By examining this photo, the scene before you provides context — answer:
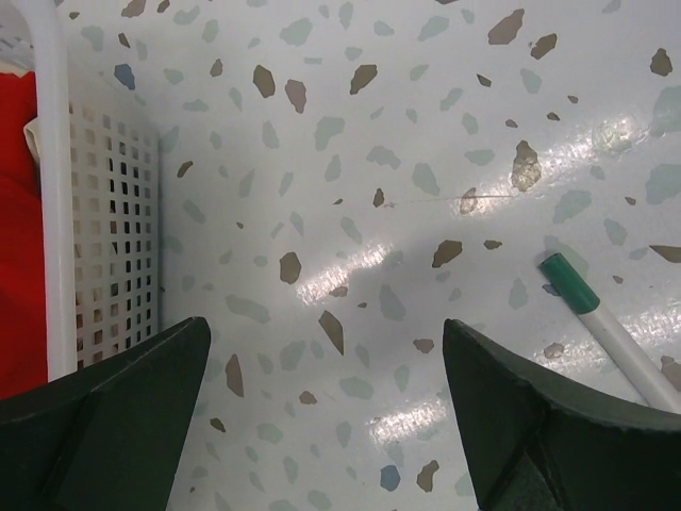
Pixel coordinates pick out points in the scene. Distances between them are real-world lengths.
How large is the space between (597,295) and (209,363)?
0.23 meters

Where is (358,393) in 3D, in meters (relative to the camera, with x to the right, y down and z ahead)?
(0.006, 0.078, 0.242)

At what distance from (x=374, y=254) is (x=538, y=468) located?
16.5 centimetres

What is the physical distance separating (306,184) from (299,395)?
0.417 ft

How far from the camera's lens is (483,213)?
0.22 meters

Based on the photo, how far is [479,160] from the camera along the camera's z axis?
21.6 cm

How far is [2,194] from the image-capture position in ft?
0.52

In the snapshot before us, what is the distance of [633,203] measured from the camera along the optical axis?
0.649 ft

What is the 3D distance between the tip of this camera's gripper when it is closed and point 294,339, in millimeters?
109

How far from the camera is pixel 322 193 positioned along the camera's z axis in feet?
0.79

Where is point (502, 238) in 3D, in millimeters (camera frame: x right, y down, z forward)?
(81, -10, 215)

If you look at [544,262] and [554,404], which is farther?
[544,262]

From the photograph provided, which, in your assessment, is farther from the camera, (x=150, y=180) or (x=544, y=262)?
(x=150, y=180)

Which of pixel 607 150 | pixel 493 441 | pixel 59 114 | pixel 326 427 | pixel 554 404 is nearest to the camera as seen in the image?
pixel 554 404

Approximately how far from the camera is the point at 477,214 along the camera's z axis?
21.8cm

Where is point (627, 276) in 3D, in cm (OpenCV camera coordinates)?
(13.7, 0.8, 20.0)

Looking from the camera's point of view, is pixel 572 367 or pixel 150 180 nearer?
pixel 572 367

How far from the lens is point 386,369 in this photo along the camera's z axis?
9.31 inches

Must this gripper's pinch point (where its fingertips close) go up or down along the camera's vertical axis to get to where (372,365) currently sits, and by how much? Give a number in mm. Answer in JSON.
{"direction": "down", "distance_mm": 37}

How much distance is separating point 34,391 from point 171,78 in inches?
9.31

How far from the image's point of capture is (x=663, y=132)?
193 mm

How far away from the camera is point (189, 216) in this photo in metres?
0.27

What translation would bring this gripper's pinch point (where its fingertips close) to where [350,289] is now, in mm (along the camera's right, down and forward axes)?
(10, -7, 91)

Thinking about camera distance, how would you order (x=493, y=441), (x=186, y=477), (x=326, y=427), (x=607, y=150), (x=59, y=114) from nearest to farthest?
(x=493, y=441)
(x=59, y=114)
(x=607, y=150)
(x=326, y=427)
(x=186, y=477)

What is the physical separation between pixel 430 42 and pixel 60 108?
6.96 inches

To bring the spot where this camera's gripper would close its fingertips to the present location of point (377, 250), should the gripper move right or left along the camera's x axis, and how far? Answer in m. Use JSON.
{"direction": "right", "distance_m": 0.025}

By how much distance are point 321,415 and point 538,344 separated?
13.0 cm
